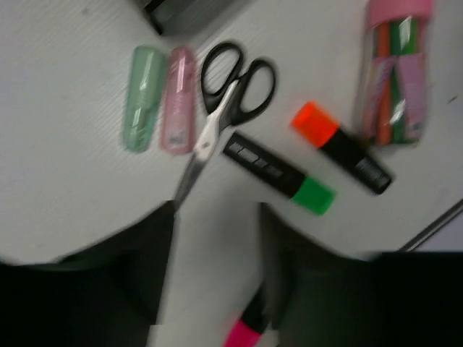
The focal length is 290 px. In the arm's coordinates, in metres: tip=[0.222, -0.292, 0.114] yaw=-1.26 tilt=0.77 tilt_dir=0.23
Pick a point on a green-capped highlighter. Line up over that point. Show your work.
Green-capped highlighter: at (278, 173)
Where the gripper would land: (210, 181)
Offset right in the picture ≈ 0.057 m
Offset up in the picture ≈ 0.009 m
Picture right, in the arm's axes = (cos(yaw), sin(yaw)) = (cos(-1.26), sin(-1.26)) = (0.306, -0.952)
Picture up, in the arm's axes = (-sin(yaw), cos(yaw)) = (0.952, 0.306)
Move = offset right × picture right + offset up × picture up = 0.057 × (0.306, -0.952) + 0.009 × (0.952, 0.306) = (0.026, -0.052) m
New position = tip + move = (0.222, -0.292) + (0.026, -0.052) = (0.248, -0.344) m
Distance to move = √(0.026² + (-0.052)²) = 0.058 m
Lined up before the move (within 0.02 m)? 0.058 ≥ 0.02, so no
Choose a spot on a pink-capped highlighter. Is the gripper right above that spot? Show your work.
Pink-capped highlighter: at (249, 330)
Where the gripper would land: (210, 181)
Offset right in the picture ≈ 0.035 m
Offset up in the picture ≈ -0.136 m
Picture right, in the arm's axes = (cos(yaw), sin(yaw)) = (cos(-1.26), sin(-1.26)) = (0.306, -0.952)
Picture up, in the arm's axes = (-sin(yaw), cos(yaw)) = (0.952, 0.306)
Move = offset right × picture right + offset up × picture up = 0.035 × (0.306, -0.952) + (-0.136) × (0.952, 0.306) = (-0.119, -0.075) m
New position = tip + move = (0.222, -0.292) + (-0.119, -0.075) = (0.103, -0.367) m
Distance to move = √((-0.119)² + (-0.075)²) = 0.141 m
Lined up (within 0.02 m)? 0.141 ≥ 0.02, so no
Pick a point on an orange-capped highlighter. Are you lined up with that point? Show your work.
Orange-capped highlighter: at (341, 147)
Where the gripper would land: (210, 181)
Offset right in the picture ≈ 0.110 m
Offset up in the picture ≈ 0.032 m
Picture right, in the arm's axes = (cos(yaw), sin(yaw)) = (cos(-1.26), sin(-1.26)) = (0.306, -0.952)
Picture up, in the arm's axes = (-sin(yaw), cos(yaw)) = (0.952, 0.306)
Move = offset right × picture right + offset up × picture up = 0.110 × (0.306, -0.952) + 0.032 × (0.952, 0.306) = (0.064, -0.095) m
New position = tip + move = (0.222, -0.292) + (0.064, -0.095) = (0.286, -0.387) m
Distance to move = √(0.064² + (-0.095)²) = 0.115 m
Lined up (within 0.02 m)? 0.115 ≥ 0.02, so no
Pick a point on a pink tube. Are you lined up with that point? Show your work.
Pink tube: at (394, 73)
Where the gripper would land: (210, 181)
Offset right in the picture ≈ 0.135 m
Offset up in the picture ≈ 0.087 m
Picture right, in the arm's axes = (cos(yaw), sin(yaw)) = (cos(-1.26), sin(-1.26)) = (0.306, -0.952)
Picture up, in the arm's axes = (-sin(yaw), cos(yaw)) = (0.952, 0.306)
Move = offset right × picture right + offset up × picture up = 0.135 × (0.306, -0.952) + 0.087 × (0.952, 0.306) = (0.124, -0.102) m
New position = tip + move = (0.222, -0.292) + (0.124, -0.102) = (0.346, -0.394) m
Distance to move = √(0.124² + (-0.102)²) = 0.161 m
Lined up (within 0.02 m)? 0.161 ≥ 0.02, so no
